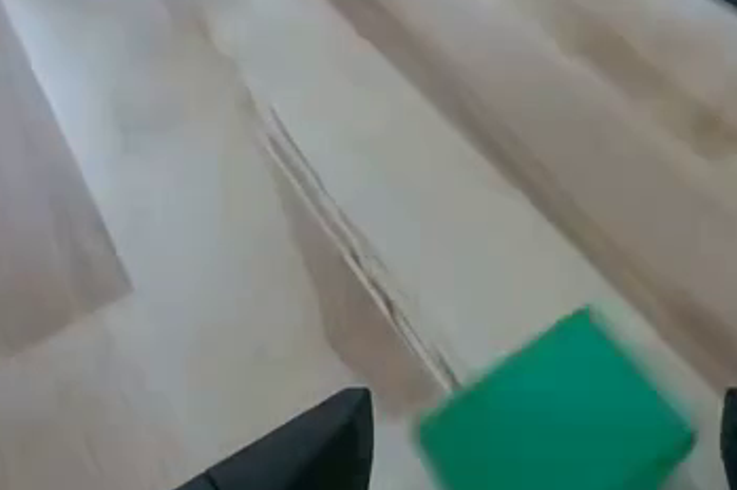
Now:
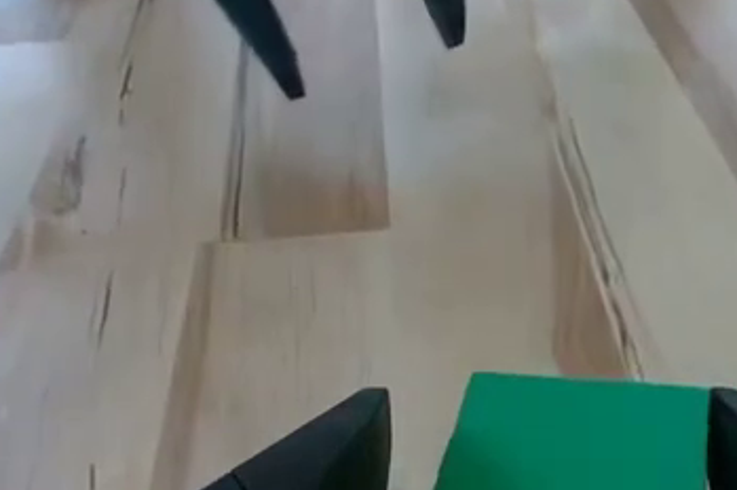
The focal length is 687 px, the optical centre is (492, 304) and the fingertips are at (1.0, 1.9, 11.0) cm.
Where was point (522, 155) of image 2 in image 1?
[239, 159]
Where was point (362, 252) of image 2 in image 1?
[114, 327]
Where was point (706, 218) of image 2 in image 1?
[428, 166]
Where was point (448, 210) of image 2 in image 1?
[185, 248]
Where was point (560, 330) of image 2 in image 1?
[331, 328]
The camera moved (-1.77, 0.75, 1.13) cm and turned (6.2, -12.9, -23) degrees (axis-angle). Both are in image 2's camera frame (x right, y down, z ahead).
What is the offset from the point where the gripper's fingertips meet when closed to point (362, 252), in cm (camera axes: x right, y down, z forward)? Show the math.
Match in image 1: (114, 327)
Lens distortion: small
Corrected for the turn = (114, 327) rotated by (-6.2, 12.9, 23) degrees = (298, 287)
Shift in x = 298 - 362 = -64 px
Pixels from centre = 298 - 492 = -194 px
Depth = (focal length × move right - pixels from centre × move ahead) / shift = (687 × (-1.77) - (-194) × 1.13) / (-64) = (-1215.99 - (-219.22)) / (-64) = -996.77 / (-64) = 15.6 cm
Right of the camera = (x - centre x) × depth / focal length = (362 - 492) × 15.6 / 687 = -3.0 cm
Down from the camera = (y - centre y) × depth / focal length = (252 - 304) × 15.6 / 687 = -1.2 cm
Offset = (right, down, depth) - fingertips = (-3.0, -1.2, 15.6) - (1.0, 1.9, 11.0) = (-4.0, -3.1, 4.6) cm
Between the fingers? no
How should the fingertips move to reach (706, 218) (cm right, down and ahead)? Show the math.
Match in image 1: (428, 166)
Lens distortion: small
Corrected for the turn = (428, 166) rotated by (-6.2, 12.9, 23) degrees = (624, 256)
Shift in x = 624 - 706 = -82 px
Pixels from centre = 624 - 492 = 132 px
Depth = (focal length × move right - pixels from centre × move ahead) / shift = (687 × (-1.77) - 132 × 1.13) / (-82) = (-1215.99 - 149.16) / (-82) = -1365.15 / (-82) = 16.6 cm
Right of the camera = (x - centre x) × depth / focal length = (706 - 492) × 16.6 / 687 = 5.2 cm
Down from the camera = (y - centre y) × depth / focal length = (218 - 304) × 16.6 / 687 = -2.1 cm
Offset = (right, down, depth) - fingertips = (5.2, -2.1, 16.6) - (1.0, 1.9, 11.0) = (4.2, -4.0, 5.6) cm
Between the fingers? no
